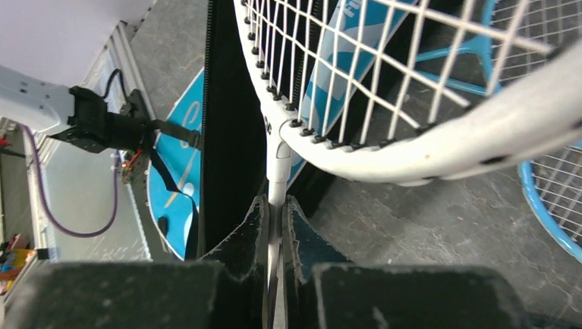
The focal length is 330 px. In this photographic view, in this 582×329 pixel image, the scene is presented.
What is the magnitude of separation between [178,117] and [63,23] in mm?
432

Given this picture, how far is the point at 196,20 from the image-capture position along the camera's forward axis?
0.55m

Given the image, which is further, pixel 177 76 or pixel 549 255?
pixel 177 76

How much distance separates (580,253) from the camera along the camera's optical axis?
23.3 cm

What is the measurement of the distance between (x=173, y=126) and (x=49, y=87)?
0.570 ft

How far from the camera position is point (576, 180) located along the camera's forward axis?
241 millimetres

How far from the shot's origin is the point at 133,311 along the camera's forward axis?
0.03 meters

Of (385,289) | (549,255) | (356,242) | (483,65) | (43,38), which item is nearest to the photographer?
(385,289)

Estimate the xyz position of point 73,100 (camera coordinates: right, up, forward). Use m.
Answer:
(-0.321, 0.094, 0.470)

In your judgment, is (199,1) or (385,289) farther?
(199,1)

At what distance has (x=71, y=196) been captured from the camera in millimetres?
755

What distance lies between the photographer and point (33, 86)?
16.66 inches

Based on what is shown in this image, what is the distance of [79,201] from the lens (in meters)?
0.73

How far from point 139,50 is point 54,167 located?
1.441ft

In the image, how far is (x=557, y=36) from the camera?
24.8 centimetres

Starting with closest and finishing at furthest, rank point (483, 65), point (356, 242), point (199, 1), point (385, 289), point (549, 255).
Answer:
point (385, 289)
point (549, 255)
point (483, 65)
point (356, 242)
point (199, 1)

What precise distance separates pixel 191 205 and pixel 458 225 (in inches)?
13.07

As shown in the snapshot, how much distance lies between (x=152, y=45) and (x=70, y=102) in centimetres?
21.8

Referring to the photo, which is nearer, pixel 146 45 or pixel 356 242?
pixel 356 242

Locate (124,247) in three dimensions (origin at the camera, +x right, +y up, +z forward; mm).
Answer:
(-303, -151, 584)

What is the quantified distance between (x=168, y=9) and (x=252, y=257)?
2.143ft

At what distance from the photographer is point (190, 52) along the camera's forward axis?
0.55 metres

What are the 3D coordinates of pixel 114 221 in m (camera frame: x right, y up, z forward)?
(-0.342, -0.111, 0.619)
